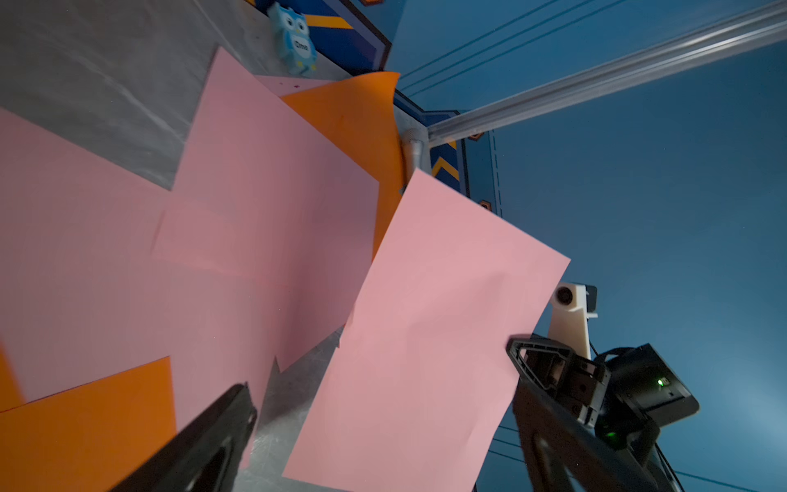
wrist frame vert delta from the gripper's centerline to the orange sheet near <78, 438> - 0.107m down
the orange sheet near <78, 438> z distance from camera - 0.186m
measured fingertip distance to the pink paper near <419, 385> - 0.204m
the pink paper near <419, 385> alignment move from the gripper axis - 0.035m to the right, 0.158m down
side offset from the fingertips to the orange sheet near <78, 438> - 0.208m to the left
